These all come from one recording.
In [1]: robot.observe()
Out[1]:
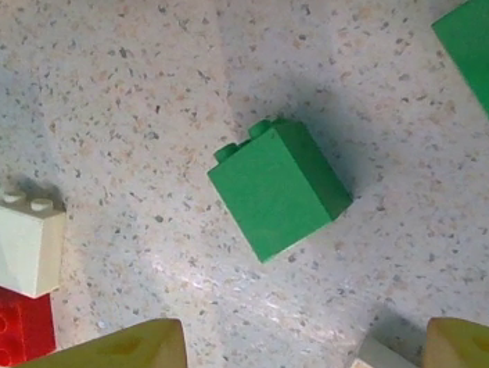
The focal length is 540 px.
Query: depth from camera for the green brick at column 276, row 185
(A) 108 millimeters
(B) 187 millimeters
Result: B
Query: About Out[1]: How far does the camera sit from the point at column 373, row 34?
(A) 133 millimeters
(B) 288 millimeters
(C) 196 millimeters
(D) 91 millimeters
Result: C
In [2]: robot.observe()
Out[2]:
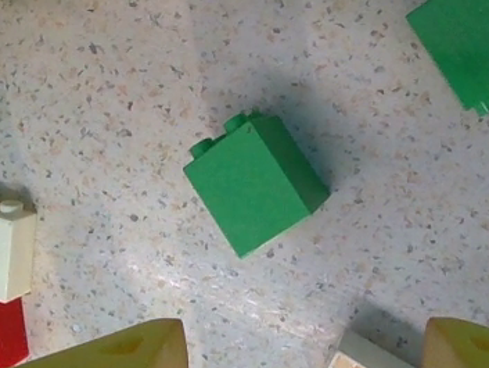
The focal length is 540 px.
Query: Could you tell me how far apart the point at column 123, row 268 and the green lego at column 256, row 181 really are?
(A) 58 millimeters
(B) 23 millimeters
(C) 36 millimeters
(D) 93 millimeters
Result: D
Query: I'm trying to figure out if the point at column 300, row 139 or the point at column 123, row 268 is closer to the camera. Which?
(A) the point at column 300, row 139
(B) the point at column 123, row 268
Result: A
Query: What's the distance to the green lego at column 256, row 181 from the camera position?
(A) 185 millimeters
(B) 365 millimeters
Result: A
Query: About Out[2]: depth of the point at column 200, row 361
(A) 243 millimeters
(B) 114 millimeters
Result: A
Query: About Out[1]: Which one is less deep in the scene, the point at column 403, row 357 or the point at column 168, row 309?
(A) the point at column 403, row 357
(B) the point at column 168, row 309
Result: A
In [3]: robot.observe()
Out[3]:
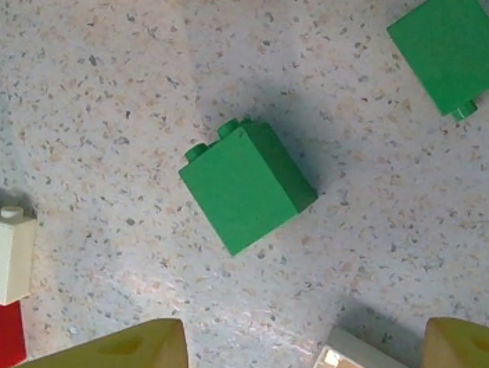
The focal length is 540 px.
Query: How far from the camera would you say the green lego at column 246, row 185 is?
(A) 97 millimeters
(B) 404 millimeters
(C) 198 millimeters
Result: C
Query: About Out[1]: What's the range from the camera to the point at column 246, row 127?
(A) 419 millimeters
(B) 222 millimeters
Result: B
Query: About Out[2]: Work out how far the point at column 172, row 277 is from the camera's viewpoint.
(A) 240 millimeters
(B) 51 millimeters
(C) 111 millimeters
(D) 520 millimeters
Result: A
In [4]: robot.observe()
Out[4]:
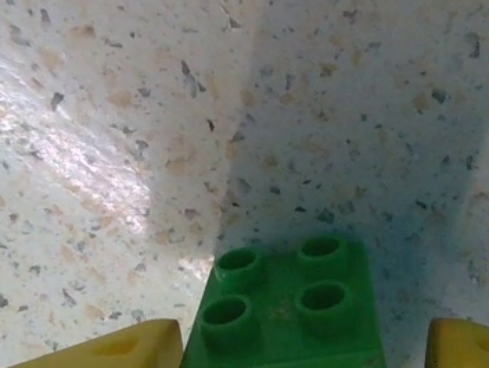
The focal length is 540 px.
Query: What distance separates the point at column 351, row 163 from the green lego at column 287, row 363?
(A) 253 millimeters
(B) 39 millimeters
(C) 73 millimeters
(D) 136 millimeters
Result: B
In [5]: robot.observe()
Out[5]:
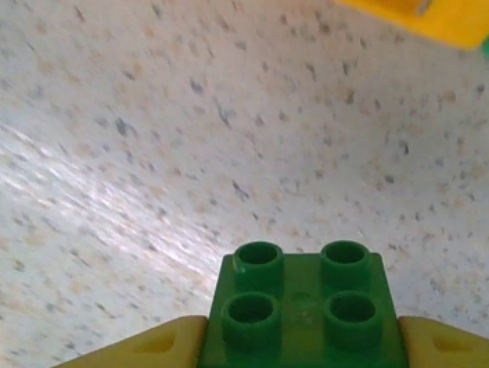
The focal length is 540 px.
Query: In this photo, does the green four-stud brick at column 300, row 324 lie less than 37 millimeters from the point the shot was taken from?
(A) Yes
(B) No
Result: B
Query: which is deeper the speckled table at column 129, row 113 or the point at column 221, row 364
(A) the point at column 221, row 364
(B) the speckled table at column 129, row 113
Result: B
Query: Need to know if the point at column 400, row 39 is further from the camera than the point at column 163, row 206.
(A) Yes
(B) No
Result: B
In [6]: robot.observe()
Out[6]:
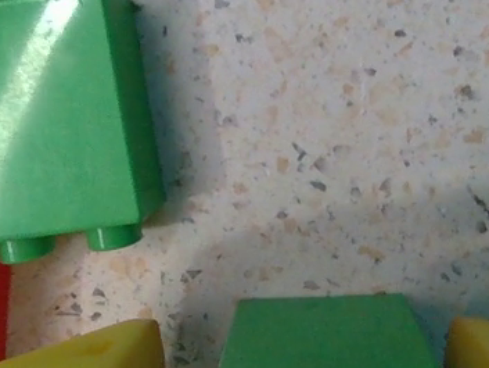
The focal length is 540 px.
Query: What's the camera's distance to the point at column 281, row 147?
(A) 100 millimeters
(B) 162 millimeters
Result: A
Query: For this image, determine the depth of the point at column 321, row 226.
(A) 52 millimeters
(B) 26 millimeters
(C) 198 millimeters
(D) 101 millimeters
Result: D
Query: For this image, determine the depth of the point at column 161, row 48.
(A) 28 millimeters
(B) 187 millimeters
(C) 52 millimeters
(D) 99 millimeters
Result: D
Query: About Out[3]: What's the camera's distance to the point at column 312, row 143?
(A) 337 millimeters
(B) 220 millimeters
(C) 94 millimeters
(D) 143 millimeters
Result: B
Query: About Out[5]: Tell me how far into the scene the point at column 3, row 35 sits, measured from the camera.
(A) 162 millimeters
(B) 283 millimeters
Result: A
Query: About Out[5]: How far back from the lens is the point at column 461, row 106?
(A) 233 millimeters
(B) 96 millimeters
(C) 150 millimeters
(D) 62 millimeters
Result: C
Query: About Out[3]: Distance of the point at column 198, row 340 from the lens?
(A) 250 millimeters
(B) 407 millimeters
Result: A
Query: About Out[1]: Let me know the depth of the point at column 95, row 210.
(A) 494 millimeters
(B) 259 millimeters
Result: B
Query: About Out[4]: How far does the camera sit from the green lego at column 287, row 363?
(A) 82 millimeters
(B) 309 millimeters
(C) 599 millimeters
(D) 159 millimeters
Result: A
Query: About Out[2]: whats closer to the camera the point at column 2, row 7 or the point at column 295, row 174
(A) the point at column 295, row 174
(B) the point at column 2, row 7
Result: A
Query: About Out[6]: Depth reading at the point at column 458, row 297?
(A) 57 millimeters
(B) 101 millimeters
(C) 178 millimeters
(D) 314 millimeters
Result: B
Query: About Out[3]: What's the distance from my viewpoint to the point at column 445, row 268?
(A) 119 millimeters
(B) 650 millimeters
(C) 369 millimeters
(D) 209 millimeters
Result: D
